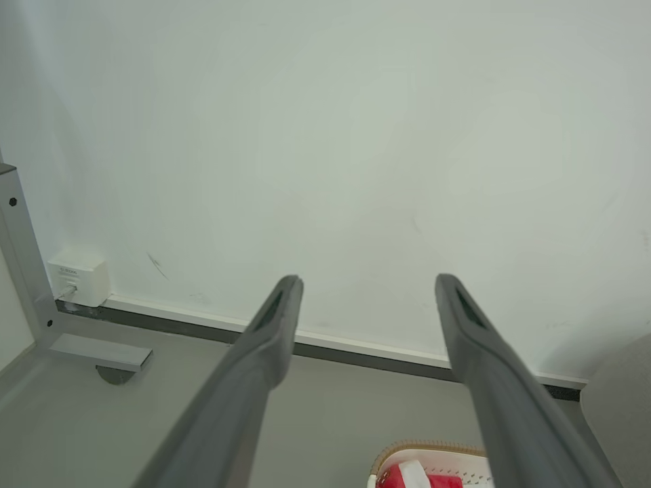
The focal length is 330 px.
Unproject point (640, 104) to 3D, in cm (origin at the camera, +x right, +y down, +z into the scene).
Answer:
(47.8, -21.5, 44.7)

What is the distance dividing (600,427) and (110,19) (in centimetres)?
104.2

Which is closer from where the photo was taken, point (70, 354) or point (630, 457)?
point (630, 457)

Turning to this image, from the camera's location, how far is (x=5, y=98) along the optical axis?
0.577 m

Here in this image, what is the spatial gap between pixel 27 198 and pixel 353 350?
2.290ft

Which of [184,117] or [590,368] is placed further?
[590,368]

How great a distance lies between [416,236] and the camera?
0.590 metres

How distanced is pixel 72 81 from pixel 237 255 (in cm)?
37.5

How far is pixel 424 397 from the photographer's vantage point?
2.249ft

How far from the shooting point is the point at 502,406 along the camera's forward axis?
58 mm

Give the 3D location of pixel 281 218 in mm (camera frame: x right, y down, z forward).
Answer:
(-78, -45, 608)

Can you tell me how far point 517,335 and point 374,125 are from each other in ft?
1.734

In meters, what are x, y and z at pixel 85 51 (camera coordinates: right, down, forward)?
(-0.362, -0.291, 0.530)

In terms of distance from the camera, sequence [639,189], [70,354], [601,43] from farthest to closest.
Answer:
[70,354]
[639,189]
[601,43]

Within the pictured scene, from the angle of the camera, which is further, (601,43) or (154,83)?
(154,83)

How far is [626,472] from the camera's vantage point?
0.444 m

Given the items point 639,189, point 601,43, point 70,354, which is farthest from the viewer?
point 70,354

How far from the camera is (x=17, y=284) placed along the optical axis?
0.533 metres

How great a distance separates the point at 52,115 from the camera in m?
0.580

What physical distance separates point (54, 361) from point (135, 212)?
1.086ft

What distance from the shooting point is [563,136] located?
1.588 feet

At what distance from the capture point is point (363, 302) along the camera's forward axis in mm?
669

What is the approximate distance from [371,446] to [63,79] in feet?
2.630
